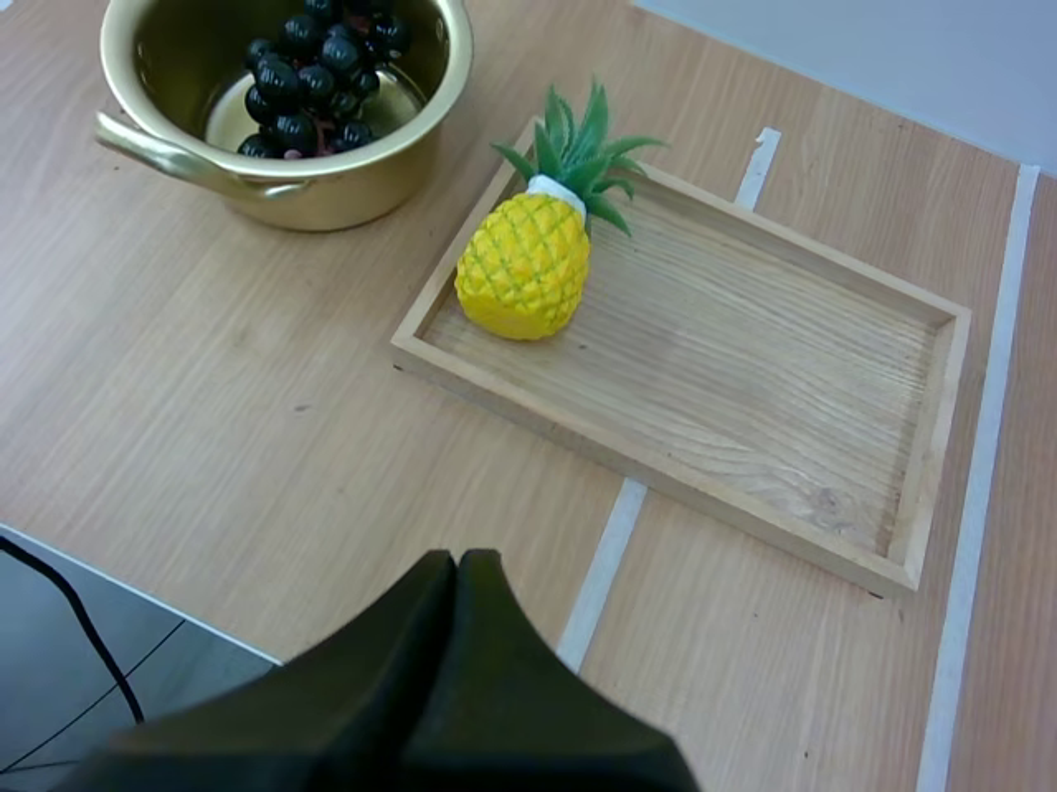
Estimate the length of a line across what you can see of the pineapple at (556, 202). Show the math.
True span ≈ 12.3 cm
Edge pixels: (507, 336), (600, 86)
Span in the image = √((600 − 507)² + (336 − 86)²) = 267 px
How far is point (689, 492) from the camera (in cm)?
29.5
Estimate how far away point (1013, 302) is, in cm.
37.5
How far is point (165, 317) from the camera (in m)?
0.32
